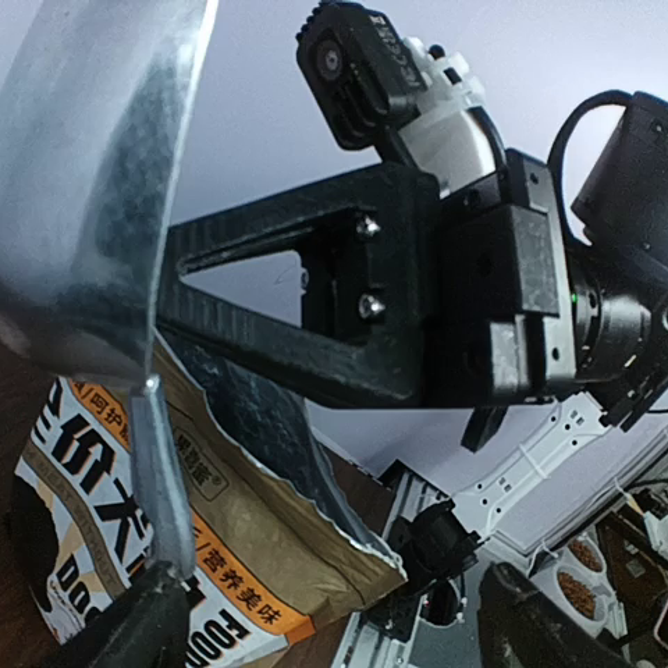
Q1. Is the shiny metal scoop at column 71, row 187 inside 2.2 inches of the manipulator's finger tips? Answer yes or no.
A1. no

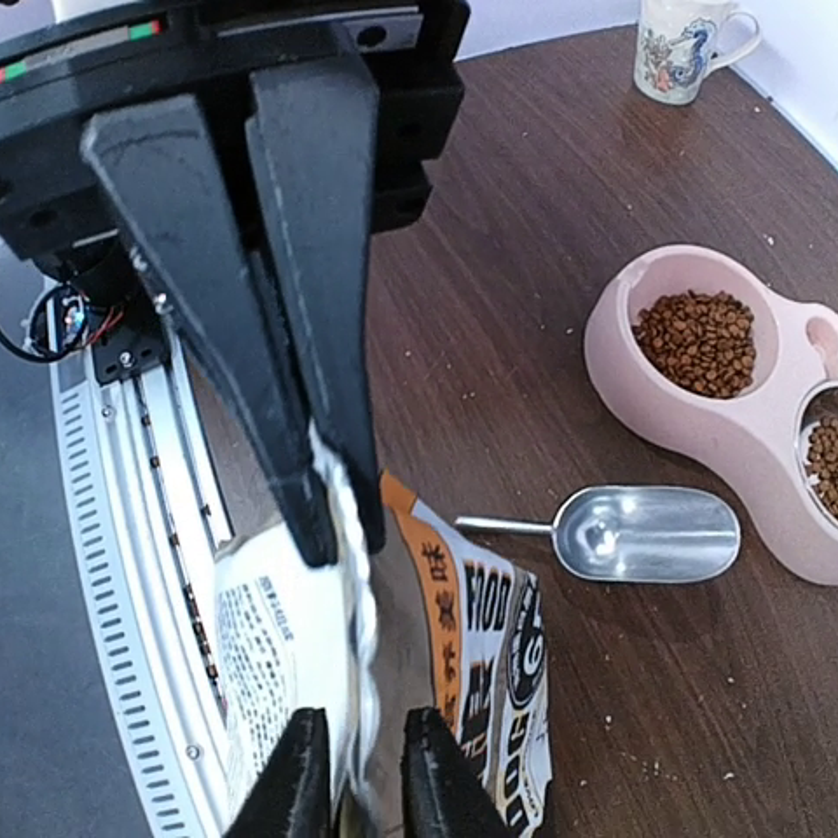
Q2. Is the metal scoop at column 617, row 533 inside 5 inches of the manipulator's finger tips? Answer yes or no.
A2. no

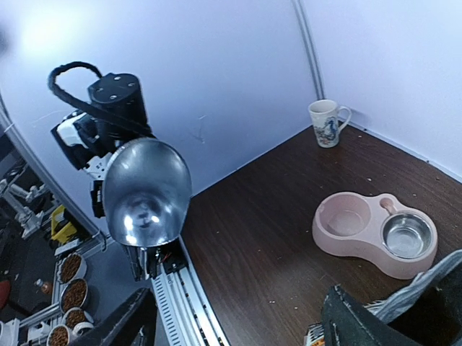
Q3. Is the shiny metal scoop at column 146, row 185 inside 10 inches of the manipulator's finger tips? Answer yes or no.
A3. yes

